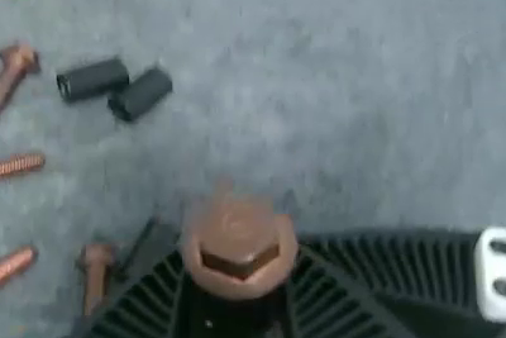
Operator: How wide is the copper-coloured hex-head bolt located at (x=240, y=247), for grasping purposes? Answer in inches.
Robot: Approx. 0.8 inches.
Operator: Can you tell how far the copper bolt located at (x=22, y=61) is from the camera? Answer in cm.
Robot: Approx. 29.3 centimetres.
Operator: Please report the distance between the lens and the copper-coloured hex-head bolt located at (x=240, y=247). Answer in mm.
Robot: Approx. 110 millimetres.
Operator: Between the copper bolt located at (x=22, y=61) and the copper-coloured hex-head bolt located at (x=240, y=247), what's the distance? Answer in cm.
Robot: Approx. 22.9 centimetres.
